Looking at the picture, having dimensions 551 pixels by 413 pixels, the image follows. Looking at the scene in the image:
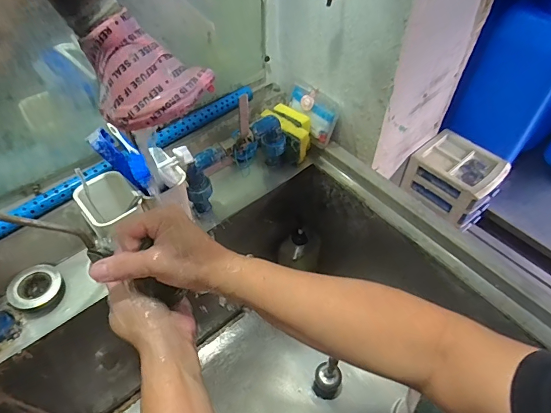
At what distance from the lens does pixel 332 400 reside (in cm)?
84.5

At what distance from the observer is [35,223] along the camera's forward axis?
1.566 feet

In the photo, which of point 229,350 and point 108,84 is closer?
point 108,84

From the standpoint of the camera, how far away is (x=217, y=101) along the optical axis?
0.705 metres

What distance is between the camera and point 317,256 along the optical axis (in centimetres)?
90.2

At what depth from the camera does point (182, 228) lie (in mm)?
345

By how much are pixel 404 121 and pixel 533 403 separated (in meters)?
0.547

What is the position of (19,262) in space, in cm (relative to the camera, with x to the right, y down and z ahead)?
(-38.4, 8.4, 57.3)

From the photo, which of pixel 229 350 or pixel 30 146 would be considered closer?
pixel 30 146

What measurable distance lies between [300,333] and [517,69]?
787 mm

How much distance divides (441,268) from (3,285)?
2.191ft

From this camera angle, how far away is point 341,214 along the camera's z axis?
0.760 m

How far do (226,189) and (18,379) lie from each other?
69.3 cm

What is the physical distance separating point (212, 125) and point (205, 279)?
1.393 ft

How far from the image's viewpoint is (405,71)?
58.6cm

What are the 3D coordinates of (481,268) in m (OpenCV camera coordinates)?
(0.308, 0.093, 0.573)

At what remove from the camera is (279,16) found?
0.689 meters

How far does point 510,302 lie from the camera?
552 millimetres

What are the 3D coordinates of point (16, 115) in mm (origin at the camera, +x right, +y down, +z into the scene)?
(-341, -120, 503)

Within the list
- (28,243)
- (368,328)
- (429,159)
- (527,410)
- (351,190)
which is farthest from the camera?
(429,159)

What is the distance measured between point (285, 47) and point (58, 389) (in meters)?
0.919

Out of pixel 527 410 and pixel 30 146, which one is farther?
pixel 30 146

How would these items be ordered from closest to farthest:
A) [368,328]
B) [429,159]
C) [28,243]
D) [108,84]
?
[108,84], [368,328], [28,243], [429,159]
